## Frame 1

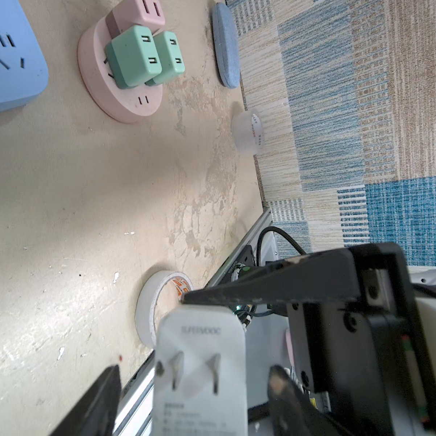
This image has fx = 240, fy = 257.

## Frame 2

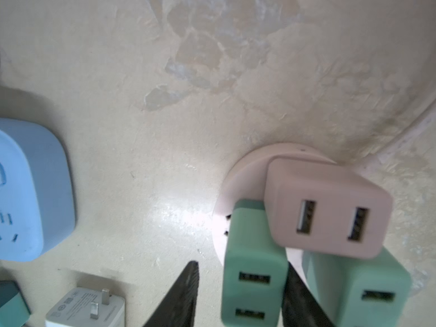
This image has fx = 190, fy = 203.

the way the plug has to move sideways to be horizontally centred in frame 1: right.
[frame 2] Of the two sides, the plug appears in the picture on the right.
